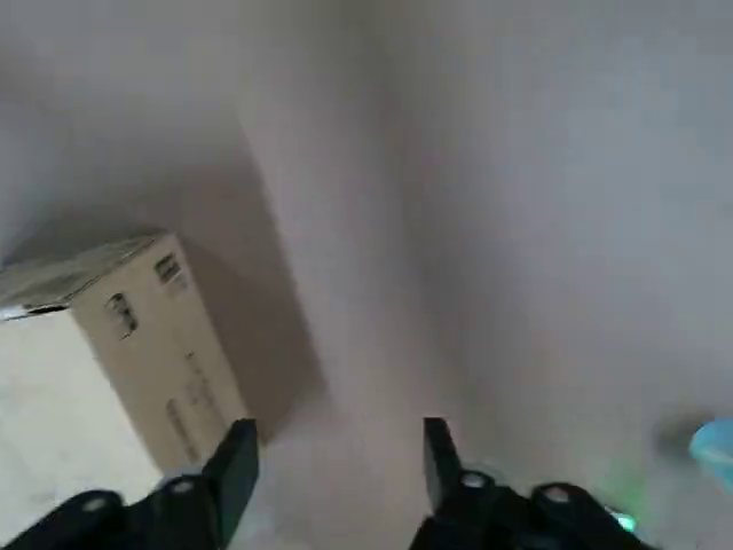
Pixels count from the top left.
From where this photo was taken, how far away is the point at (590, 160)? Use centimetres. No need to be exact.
48 centimetres
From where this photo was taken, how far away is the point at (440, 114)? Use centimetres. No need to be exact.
47 centimetres
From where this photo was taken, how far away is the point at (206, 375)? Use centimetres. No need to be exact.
53 centimetres
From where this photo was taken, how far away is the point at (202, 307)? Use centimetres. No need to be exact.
55 centimetres
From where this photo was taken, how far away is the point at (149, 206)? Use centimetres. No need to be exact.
51 centimetres
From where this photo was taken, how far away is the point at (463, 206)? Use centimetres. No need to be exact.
50 centimetres
